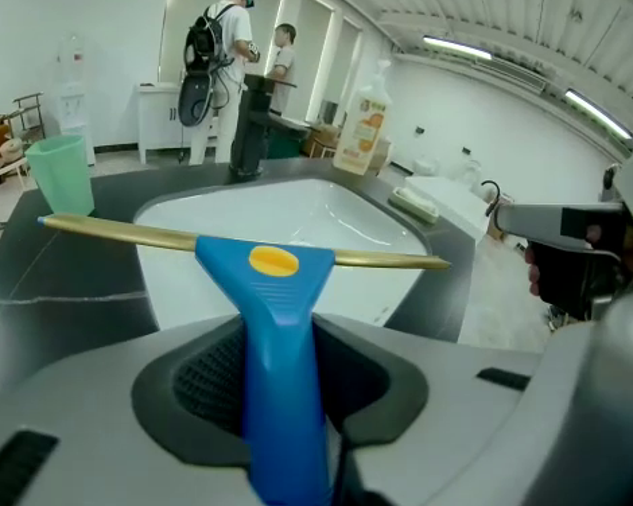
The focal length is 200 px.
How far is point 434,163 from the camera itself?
162.97 inches

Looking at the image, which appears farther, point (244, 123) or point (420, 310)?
point (244, 123)

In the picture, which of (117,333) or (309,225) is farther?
(309,225)

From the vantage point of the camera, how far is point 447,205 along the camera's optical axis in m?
1.496

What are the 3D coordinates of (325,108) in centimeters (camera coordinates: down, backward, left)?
(-285.9, -350.2, -28.6)

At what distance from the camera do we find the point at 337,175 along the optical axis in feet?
1.700

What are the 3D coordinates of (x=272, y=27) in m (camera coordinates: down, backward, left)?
(-3.226, -1.831, 0.457)

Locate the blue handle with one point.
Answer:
(275,372)

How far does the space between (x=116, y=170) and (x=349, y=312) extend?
251.4 centimetres

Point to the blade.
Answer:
(116,229)

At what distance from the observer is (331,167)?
0.545 metres

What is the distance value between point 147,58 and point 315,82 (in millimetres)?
2834

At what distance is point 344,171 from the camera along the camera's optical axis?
55.2 centimetres

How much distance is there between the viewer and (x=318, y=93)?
122.78 inches

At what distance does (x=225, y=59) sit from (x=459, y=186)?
2935 millimetres

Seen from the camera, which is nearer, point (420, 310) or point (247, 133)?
point (420, 310)

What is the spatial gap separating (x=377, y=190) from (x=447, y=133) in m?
5.060

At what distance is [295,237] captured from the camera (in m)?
0.332

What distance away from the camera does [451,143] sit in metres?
3.951
